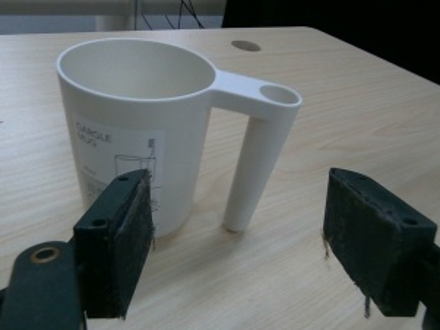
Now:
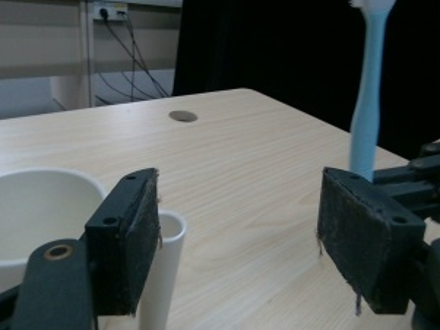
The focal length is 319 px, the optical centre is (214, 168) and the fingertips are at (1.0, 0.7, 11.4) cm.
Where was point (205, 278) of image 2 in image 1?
[283, 186]
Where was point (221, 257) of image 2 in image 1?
[297, 171]
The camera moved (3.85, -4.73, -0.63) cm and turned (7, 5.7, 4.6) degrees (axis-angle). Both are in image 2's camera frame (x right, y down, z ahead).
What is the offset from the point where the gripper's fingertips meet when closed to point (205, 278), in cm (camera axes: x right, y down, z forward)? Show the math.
Same point in image 1: (283, 186)
Lens distortion: small
With the camera's turn undone = (283, 186) rotated by (-7, -5.7, -4.6) degrees = (254, 221)
Parallax in y = 221 − 278 = -57 px
Pixels from centre = 221 − 168 = 53 px
Depth = (focal length × move down − pixels from centre × move ahead) / parallax = (319 × (-4.73) − 53 × (-0.63)) / (-57) = (-1508.87 − (-33.39)) / (-57) = -1475.48 / (-57) = 25.9 cm
Right of the camera = (x − centre x) × depth / focal length = (205 − 214) × 25.9 / 319 = -0.7 cm
Down from the camera = (y − centre y) × depth / focal length = (278 − 168) × 25.9 / 319 = 8.9 cm
From the fingertips = (right, down, depth) − fingertips = (-0.7, 8.9, 25.9) − (1.0, 0.7, 11.4) = (-1.7, 8.2, 14.5) cm
Between the fingers? no
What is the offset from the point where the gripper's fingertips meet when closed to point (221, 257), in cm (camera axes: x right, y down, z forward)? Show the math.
Same point in image 1: (297, 171)
Lens distortion: small
With the camera's turn undone = (297, 171) rotated by (-7, -5.7, -4.6) degrees = (266, 204)
Parallax in y = 204 − 257 = -53 px
Pixels from centre = 204 − 168 = 36 px
Depth = (focal length × move down − pixels from centre × move ahead) / parallax = (319 × (-4.73) − 36 × (-0.63)) / (-53) = (-1508.87 − (-22.68)) / (-53) = -1486.19 / (-53) = 28.0 cm
Right of the camera = (x − centre x) × depth / focal length = (221 − 214) × 28.0 / 319 = 0.6 cm
Down from the camera = (y − centre y) × depth / focal length = (257 − 168) × 28.0 / 319 = 7.8 cm
From the fingertips = (right, down, depth) − fingertips = (0.6, 7.8, 28.0) − (1.0, 0.7, 11.4) = (-0.4, 7.1, 16.6) cm
Between the fingers? no
